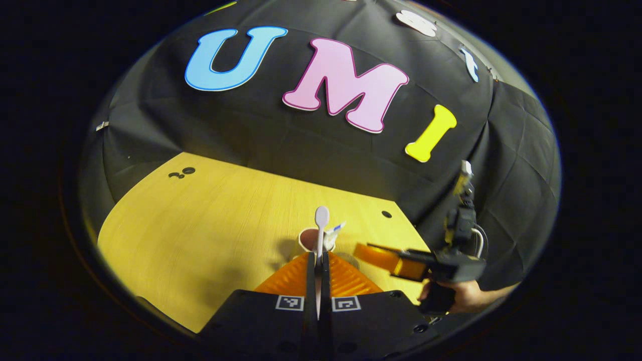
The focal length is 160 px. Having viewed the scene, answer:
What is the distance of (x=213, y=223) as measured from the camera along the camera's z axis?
1.055 feet

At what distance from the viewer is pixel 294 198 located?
537mm

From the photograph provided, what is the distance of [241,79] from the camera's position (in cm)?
33.3

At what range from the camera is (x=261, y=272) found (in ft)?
0.884

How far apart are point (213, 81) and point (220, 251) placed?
54.1cm

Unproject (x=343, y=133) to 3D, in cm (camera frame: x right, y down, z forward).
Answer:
(7.6, -19.7, 51.2)

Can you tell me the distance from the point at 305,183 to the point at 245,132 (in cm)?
32.6

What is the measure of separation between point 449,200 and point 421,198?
0.587 ft

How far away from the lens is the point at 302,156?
561 millimetres

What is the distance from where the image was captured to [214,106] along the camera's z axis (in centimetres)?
38.5

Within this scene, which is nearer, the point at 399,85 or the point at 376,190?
the point at 399,85

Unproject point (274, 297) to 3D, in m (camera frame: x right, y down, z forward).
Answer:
(-0.023, 0.065, 0.060)

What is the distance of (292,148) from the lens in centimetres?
53.5

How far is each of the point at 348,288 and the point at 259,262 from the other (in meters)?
0.285

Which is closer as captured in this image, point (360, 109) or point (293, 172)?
point (360, 109)

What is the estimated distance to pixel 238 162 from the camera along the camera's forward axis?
553 millimetres

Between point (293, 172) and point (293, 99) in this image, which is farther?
point (293, 172)

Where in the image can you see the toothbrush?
[320,228]

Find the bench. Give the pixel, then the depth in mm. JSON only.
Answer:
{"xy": [200, 225], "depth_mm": 298}
